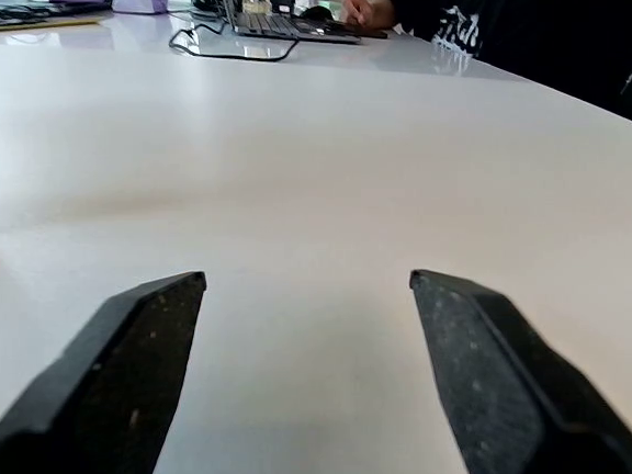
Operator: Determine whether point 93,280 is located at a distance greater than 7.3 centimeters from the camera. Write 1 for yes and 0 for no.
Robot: 1
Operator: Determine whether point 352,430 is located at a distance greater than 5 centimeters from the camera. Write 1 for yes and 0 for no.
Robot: 1
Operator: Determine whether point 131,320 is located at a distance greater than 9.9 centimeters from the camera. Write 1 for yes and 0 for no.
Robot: 0
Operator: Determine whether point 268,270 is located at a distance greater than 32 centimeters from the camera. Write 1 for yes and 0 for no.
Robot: 0
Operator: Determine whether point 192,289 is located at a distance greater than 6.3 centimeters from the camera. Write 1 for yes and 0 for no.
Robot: 1
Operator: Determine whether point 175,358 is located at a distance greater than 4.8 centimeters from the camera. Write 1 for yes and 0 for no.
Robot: 1
